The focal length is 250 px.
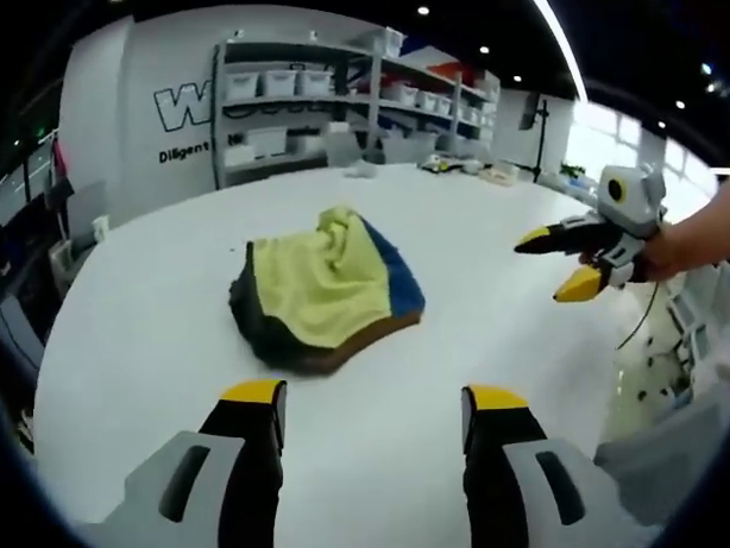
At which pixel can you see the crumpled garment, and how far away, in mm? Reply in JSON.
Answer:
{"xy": [323, 288], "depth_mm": 307}

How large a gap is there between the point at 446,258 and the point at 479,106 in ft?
16.772

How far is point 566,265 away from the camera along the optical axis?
1.401ft

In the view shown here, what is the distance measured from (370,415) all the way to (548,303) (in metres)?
0.322

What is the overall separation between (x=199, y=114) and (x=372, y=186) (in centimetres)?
219.1

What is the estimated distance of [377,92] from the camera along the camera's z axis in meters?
2.070

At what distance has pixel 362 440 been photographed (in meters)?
0.173

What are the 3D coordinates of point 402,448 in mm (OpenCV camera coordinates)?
(29, 140, 166)

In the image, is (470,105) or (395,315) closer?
(395,315)

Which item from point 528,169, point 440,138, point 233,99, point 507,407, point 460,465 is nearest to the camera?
point 507,407

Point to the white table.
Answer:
(142, 335)

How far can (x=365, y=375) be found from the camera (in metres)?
0.230

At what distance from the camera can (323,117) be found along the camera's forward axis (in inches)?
99.47

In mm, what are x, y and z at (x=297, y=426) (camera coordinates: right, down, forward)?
(-57, 128, 180)

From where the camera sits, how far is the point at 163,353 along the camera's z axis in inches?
8.60

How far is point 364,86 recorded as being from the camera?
240.6 cm

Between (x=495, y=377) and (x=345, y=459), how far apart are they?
0.167 m

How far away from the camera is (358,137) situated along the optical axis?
256.9 cm

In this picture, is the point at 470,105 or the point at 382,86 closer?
the point at 382,86
